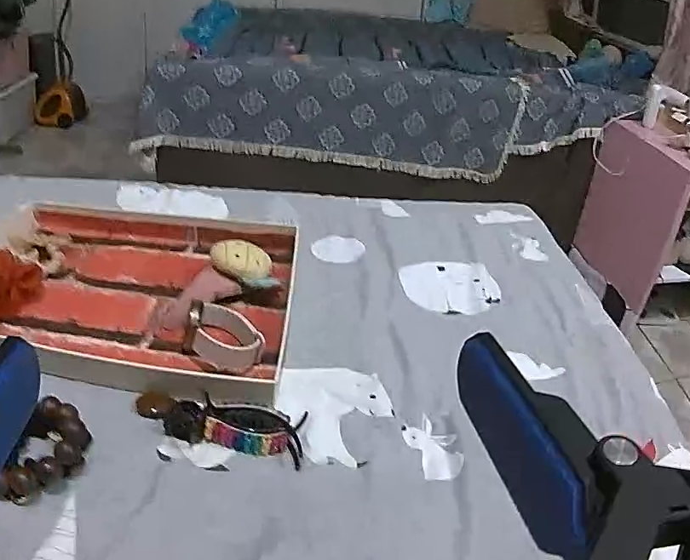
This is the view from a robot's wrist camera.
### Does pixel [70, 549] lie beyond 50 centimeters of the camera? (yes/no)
No

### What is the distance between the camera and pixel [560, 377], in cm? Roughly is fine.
45

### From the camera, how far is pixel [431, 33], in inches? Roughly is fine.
119

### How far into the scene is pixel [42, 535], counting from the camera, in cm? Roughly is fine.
27

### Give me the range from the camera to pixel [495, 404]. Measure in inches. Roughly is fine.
4

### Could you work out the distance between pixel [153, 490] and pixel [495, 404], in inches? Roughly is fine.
12

